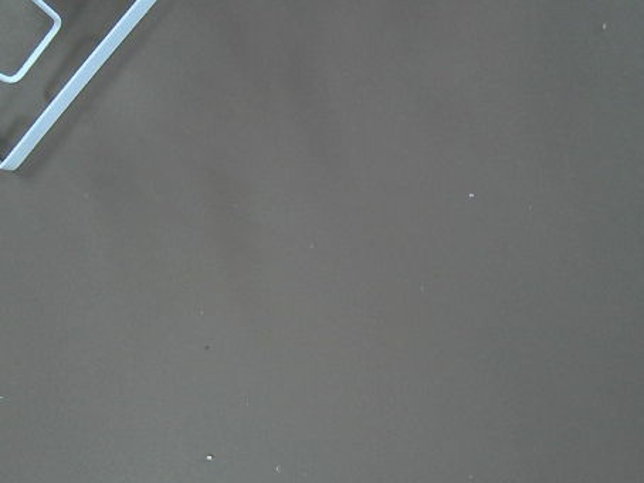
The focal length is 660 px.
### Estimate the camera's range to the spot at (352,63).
About 34.7cm

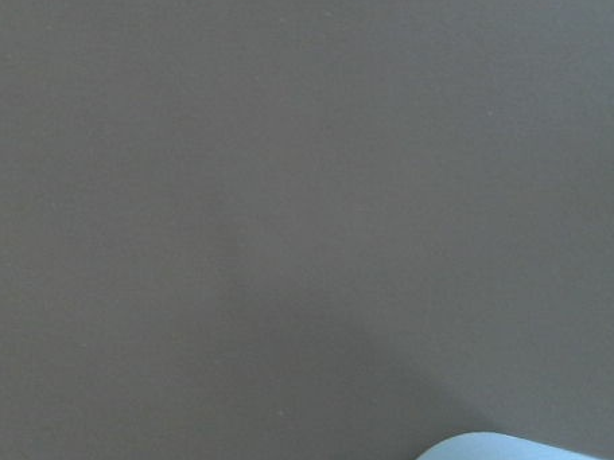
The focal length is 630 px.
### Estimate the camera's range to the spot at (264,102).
About 20.0cm

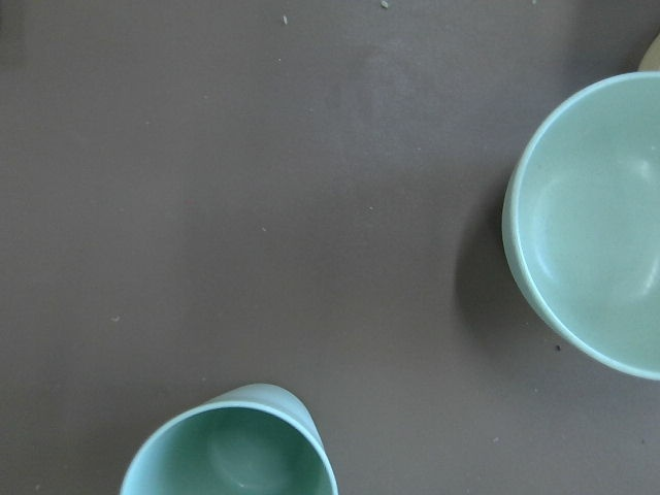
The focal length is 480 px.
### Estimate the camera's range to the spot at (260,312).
About 25.5cm

